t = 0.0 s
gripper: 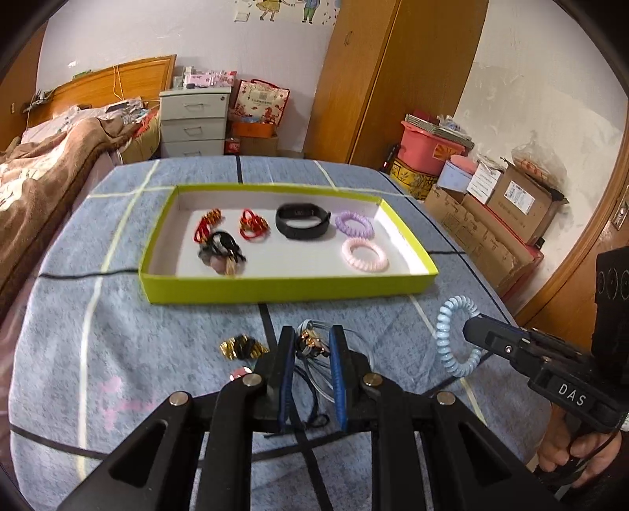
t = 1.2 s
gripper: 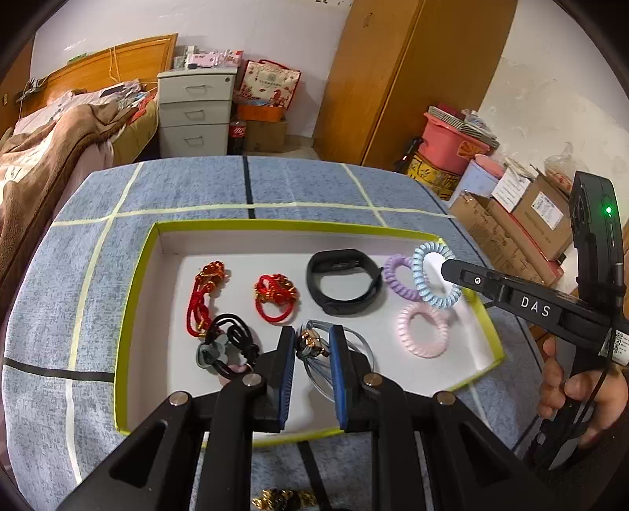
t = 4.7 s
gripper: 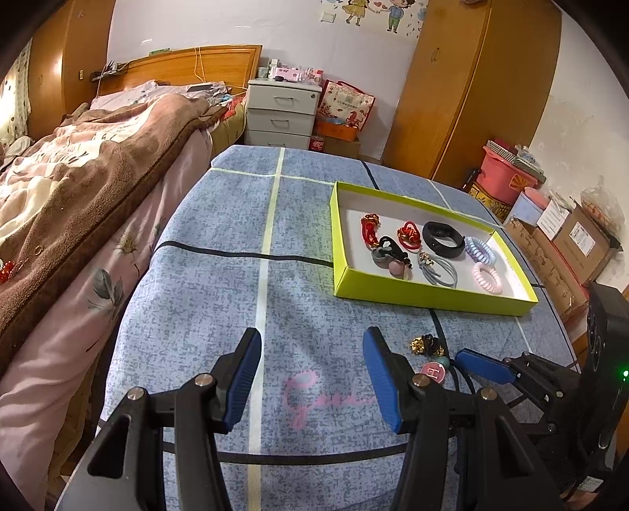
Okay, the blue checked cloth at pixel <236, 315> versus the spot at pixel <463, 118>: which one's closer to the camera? the blue checked cloth at pixel <236, 315>
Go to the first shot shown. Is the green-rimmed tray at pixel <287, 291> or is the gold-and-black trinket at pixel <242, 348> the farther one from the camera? the green-rimmed tray
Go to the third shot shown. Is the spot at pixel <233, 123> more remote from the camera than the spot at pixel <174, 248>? yes
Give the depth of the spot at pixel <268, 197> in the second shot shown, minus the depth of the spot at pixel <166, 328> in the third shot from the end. 4.1 inches
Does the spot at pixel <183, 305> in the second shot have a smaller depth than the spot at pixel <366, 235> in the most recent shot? yes
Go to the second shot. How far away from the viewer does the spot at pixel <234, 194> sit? about 9.9 inches
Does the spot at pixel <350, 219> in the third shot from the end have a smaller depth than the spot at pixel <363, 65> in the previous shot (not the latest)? yes
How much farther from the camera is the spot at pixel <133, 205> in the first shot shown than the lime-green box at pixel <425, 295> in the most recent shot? 2.2 inches
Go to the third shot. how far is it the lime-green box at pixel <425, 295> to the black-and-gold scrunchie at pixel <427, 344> about 1.7 inches
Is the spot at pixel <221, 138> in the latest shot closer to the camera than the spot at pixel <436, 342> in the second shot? no
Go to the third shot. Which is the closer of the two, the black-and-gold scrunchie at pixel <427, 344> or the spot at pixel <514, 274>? the black-and-gold scrunchie at pixel <427, 344>
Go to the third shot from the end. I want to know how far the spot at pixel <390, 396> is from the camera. about 2.7 inches
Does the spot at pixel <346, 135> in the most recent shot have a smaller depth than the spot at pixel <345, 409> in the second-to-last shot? no
